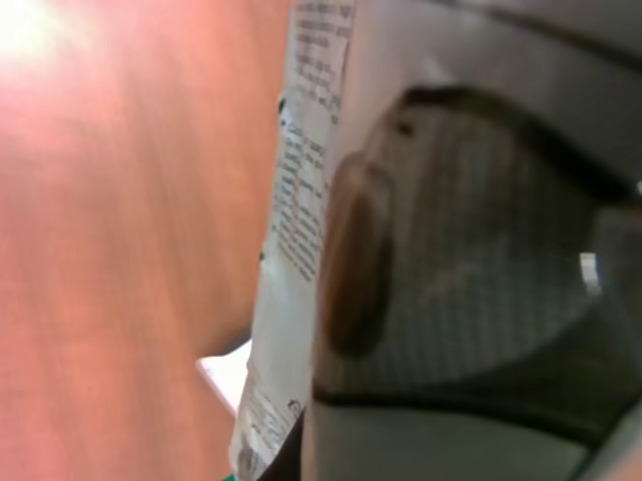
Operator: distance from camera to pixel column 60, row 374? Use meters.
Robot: 0.342
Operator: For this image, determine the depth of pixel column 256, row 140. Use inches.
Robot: 18.0
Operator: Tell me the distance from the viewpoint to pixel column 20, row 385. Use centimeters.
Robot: 32.6
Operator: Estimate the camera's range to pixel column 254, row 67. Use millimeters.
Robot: 462
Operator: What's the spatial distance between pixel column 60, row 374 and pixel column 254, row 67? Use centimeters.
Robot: 33.4
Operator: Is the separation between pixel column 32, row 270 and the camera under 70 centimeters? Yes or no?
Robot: yes
